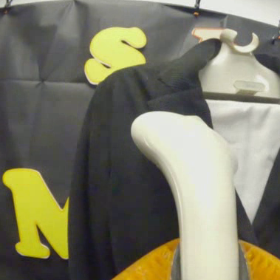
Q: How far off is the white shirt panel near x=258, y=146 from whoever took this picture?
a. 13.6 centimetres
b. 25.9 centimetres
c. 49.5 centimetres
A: b
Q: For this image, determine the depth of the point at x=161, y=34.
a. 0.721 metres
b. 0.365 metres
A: a
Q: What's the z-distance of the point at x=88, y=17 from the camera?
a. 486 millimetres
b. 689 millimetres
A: b
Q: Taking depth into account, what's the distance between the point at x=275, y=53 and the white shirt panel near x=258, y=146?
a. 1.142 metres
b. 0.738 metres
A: b
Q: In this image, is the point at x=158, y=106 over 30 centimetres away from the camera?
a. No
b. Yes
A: a
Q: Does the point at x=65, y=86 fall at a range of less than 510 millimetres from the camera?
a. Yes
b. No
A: b
